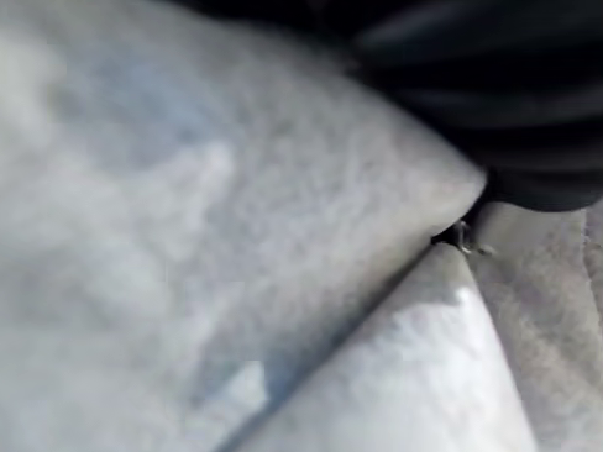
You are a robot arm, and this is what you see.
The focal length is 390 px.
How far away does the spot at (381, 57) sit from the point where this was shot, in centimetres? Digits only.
6.7

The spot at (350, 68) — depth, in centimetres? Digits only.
7.0

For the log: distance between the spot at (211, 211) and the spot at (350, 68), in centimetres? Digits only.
3.6

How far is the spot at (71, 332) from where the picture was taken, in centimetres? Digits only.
4.7

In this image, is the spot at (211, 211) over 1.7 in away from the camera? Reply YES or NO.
YES

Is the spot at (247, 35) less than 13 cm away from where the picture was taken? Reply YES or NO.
YES

